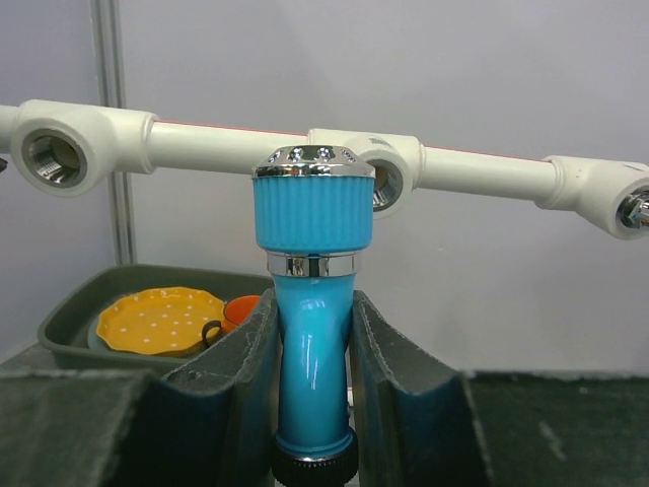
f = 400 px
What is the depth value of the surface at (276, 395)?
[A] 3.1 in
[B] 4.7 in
B
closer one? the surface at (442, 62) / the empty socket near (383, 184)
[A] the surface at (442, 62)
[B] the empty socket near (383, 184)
B
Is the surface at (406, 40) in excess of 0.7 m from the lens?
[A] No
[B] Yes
A
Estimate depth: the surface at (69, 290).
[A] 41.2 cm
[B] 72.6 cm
B
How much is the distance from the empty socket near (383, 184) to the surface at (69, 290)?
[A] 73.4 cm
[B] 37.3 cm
A
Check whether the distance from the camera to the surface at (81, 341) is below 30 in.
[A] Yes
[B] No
A
